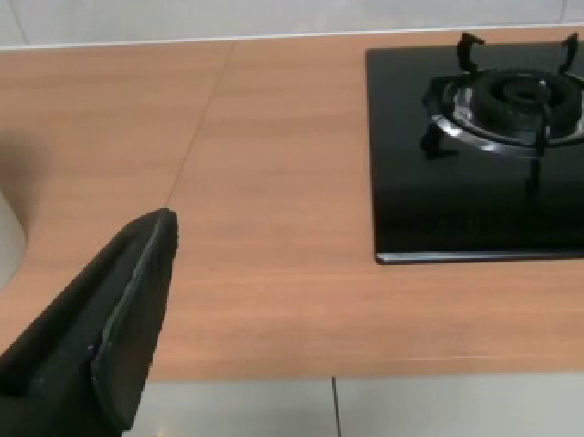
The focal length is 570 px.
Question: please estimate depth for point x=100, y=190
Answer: around 539 millimeters

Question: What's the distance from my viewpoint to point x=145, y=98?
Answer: around 673 millimeters

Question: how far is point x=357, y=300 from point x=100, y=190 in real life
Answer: around 271 millimeters

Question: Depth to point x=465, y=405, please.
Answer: around 401 millimeters

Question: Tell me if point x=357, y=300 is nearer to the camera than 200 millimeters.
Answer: nope

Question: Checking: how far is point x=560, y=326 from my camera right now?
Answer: around 375 millimeters

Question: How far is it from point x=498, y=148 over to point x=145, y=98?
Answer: around 396 millimeters

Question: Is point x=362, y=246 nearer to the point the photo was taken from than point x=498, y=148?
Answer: yep

